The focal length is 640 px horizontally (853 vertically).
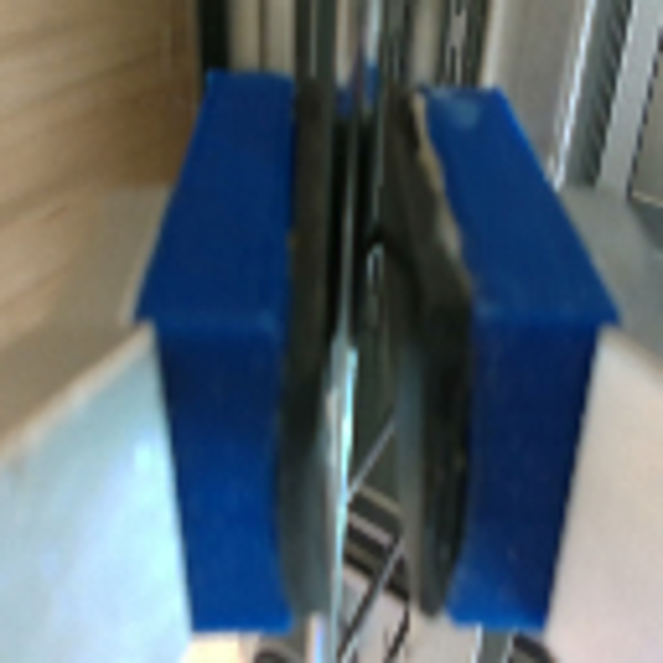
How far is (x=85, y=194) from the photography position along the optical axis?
0.158 metres

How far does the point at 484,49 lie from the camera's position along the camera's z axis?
256 millimetres

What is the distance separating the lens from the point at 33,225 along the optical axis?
146 millimetres

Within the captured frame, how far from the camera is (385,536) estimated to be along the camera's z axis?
0.215 m

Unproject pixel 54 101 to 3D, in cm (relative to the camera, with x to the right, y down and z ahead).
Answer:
(-6.2, -3.8, 14.4)

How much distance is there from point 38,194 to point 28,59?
22 millimetres

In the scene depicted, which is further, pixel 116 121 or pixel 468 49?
pixel 468 49

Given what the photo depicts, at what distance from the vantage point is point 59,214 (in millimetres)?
152

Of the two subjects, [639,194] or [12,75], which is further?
[639,194]

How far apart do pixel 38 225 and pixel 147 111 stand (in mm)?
39

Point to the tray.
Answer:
(380, 157)

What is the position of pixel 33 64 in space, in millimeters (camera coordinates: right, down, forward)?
(-64, -42, 138)

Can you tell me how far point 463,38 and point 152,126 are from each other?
13.6cm

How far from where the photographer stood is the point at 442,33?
10.05 inches

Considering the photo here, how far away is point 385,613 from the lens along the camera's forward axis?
0.214 meters

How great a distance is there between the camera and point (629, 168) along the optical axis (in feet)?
1.216

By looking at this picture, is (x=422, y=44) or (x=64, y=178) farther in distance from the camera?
(x=422, y=44)
